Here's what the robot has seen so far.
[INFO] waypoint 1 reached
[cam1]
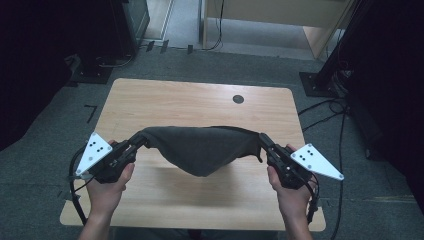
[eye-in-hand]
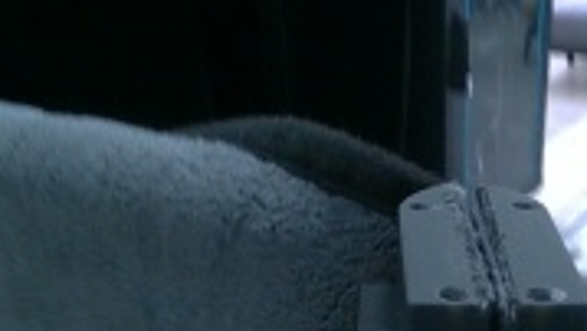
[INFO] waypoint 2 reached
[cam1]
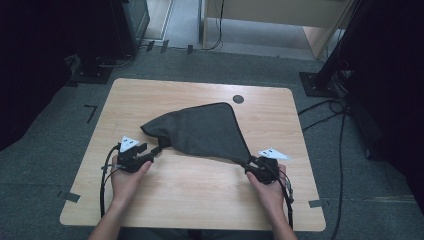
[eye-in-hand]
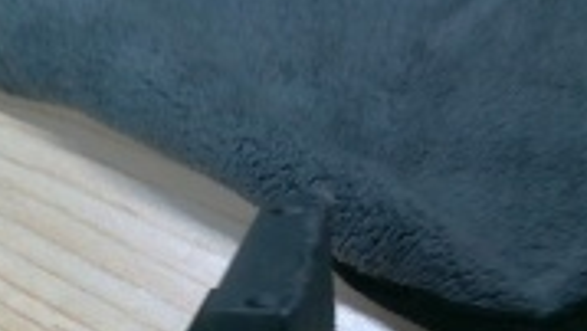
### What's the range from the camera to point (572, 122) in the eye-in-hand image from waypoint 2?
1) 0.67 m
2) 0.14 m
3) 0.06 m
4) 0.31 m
2)

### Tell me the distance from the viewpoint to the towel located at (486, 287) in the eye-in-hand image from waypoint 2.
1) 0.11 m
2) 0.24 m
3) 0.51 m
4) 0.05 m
1)

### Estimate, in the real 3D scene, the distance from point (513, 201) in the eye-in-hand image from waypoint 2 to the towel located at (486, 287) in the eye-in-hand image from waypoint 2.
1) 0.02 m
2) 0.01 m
1)

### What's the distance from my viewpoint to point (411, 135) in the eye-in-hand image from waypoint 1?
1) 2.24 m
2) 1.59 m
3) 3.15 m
2)

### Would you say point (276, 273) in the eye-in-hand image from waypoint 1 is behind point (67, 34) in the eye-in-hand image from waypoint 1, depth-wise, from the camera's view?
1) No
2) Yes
1)

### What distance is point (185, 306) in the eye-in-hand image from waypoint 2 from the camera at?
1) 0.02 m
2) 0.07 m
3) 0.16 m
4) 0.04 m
3)

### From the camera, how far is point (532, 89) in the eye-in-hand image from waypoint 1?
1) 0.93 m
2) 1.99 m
2)

